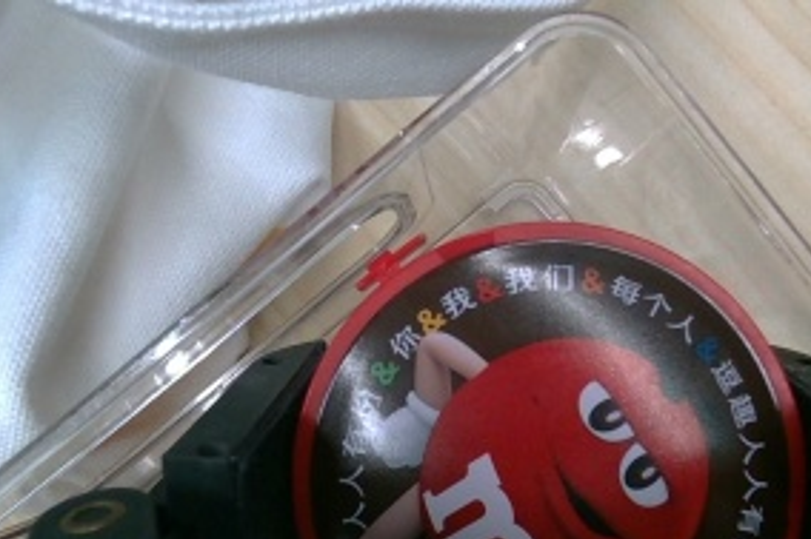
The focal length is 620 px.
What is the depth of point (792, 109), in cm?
16.0
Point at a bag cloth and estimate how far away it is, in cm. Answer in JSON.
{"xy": [47, 243], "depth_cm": 9.5}
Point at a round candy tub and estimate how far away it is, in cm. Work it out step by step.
Position in the image: (546, 463)
Edge pixels: (298, 452), (801, 452)
Apparent span = 801 - 298 = 503 px
Physical span ≈ 6.0 cm
Distance from the camera = focal length × physical span / apparent span = 620 × 6.0 / 503 = 7.4 cm
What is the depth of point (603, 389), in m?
0.073
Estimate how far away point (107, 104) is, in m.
0.100
